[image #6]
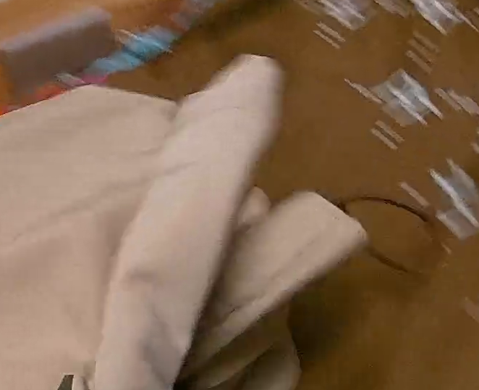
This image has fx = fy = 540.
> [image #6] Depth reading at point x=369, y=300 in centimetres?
22.8 centimeters
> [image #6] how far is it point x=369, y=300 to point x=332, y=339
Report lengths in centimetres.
2.5 centimeters
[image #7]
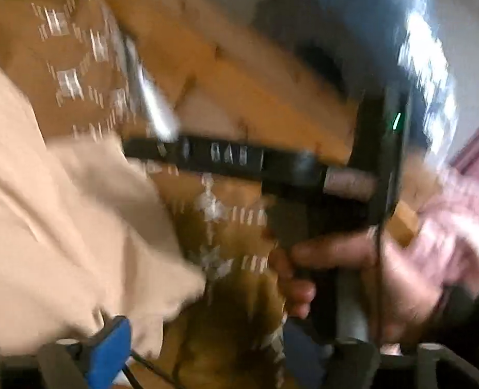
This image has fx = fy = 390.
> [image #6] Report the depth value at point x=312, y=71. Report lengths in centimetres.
36.5 centimeters
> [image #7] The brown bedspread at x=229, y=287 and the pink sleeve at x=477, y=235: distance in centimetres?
33.1 centimeters
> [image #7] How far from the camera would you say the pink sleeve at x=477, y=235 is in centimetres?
42.0 centimeters
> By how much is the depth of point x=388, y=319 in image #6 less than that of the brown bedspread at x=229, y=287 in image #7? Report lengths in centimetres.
10.9 centimeters
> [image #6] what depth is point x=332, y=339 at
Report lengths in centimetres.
21.7 centimeters
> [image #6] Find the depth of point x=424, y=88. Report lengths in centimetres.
31.8 centimeters
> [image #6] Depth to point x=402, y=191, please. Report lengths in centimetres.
27.5 centimeters
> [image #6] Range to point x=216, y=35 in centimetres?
46.7 centimeters
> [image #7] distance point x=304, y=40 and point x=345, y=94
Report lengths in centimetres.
8.8 centimeters
